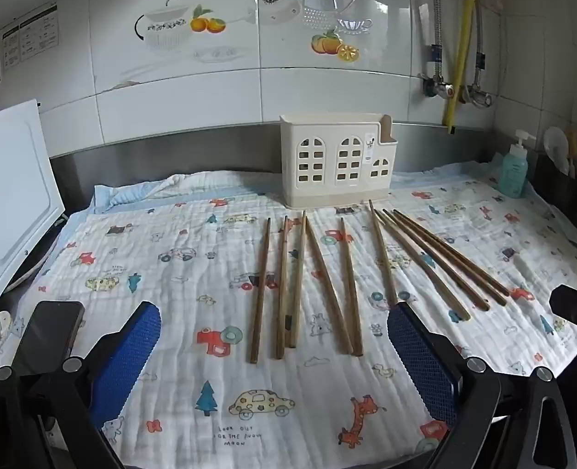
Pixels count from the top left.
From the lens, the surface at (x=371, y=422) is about 7.0 inches away.
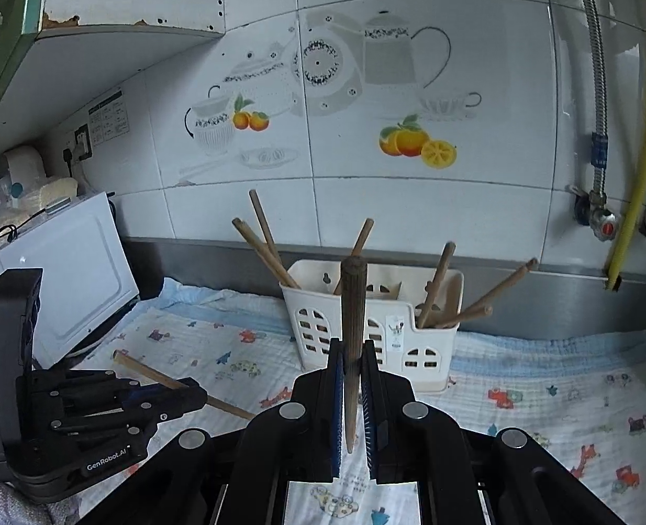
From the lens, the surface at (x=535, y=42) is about 10.0 inches away.
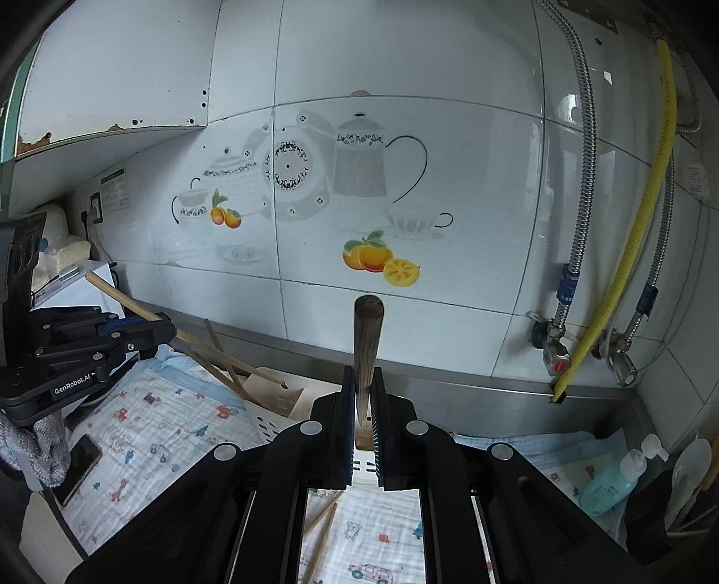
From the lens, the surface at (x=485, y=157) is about 9.8 inches away.
